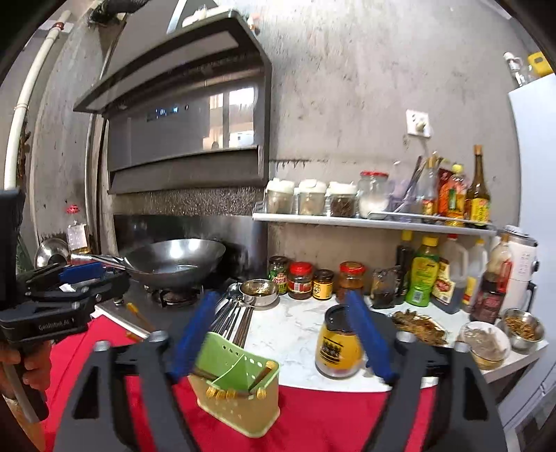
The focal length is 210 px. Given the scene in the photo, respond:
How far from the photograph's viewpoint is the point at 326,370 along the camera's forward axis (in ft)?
1.193

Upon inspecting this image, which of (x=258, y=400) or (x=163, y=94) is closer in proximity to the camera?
(x=258, y=400)

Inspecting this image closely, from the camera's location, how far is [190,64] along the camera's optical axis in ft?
1.643

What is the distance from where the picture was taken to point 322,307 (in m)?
0.650

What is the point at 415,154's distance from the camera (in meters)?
0.570

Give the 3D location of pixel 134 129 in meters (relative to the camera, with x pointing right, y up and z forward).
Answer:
(-0.674, 0.501, 0.723)

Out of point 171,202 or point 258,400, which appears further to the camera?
point 171,202

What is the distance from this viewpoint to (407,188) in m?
0.527

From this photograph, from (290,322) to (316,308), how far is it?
112 millimetres

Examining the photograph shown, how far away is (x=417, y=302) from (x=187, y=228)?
0.920 m

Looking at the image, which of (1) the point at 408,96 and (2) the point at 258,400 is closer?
(2) the point at 258,400

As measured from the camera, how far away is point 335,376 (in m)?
0.359

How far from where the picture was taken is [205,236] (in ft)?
2.684

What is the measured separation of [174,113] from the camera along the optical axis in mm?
665

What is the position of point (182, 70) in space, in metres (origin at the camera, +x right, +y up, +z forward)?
(-0.347, 0.595, 0.525)

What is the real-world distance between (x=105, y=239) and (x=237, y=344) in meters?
1.178

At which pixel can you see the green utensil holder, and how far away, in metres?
[240, 407], 0.210 metres

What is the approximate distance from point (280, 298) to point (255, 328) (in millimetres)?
187
